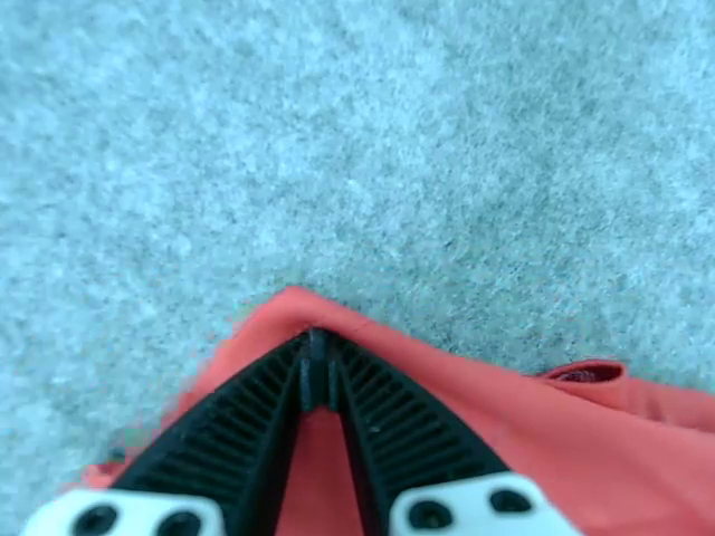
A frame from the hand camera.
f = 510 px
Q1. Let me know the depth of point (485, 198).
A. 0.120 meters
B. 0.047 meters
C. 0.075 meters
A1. A.

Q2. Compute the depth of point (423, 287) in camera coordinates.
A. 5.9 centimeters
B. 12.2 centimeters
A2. B.

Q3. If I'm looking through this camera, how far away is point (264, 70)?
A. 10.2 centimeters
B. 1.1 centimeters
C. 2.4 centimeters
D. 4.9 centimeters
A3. A.

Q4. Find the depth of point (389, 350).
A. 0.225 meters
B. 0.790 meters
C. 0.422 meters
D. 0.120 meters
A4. D.

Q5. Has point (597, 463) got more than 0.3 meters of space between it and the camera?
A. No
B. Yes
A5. A.

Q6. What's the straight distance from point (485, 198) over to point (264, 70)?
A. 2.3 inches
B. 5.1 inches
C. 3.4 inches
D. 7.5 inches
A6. A.

